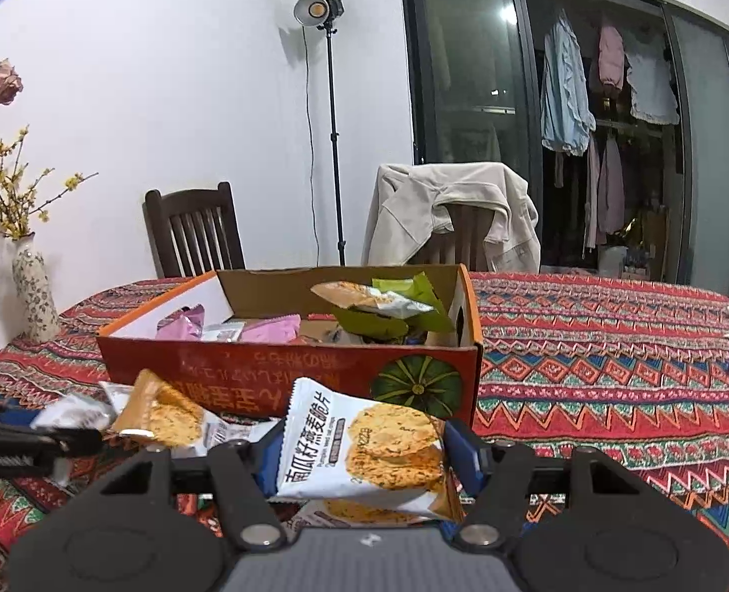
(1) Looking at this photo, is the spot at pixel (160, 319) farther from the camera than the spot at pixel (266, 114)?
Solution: No.
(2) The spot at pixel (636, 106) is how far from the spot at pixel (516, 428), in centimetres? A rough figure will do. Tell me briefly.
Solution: They're about 305 cm apart.
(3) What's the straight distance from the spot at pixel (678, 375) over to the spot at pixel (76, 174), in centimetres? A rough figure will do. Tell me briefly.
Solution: roughly 96 cm
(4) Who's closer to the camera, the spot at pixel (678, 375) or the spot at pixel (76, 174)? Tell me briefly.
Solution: The spot at pixel (678, 375) is nearer the lens.
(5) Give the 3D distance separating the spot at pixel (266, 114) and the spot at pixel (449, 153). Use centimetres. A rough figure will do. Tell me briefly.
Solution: Looks like 100 cm.
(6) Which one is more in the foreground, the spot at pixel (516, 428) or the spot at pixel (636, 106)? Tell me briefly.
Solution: The spot at pixel (516, 428) is in front.
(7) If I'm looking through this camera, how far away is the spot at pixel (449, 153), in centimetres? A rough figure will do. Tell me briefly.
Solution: 192 cm, roughly.
